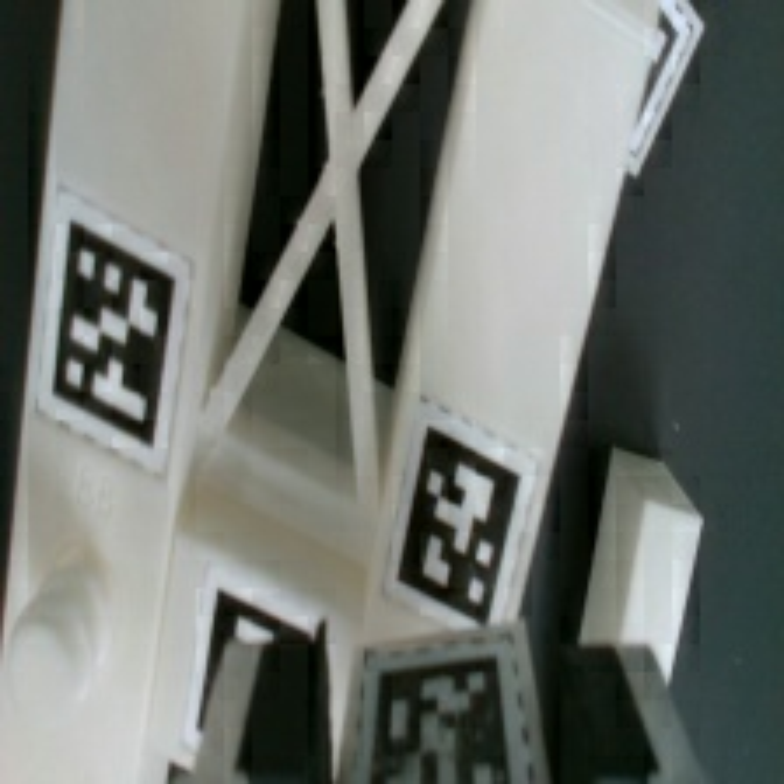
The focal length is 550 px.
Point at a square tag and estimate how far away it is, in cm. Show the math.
Position in the image: (117, 302)
Opposite edges: (48, 326), (180, 339)
Apparent size = √((180 − 48)² + (339 − 326)²) = 133 px
Physical size ≈ 2.5 cm
Depth = focal length × physical size ÷ apparent size = 550 × 2.5 ÷ 133 = 10.3 cm
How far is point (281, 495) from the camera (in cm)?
12.1
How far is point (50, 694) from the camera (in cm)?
10.0
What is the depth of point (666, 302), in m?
0.21
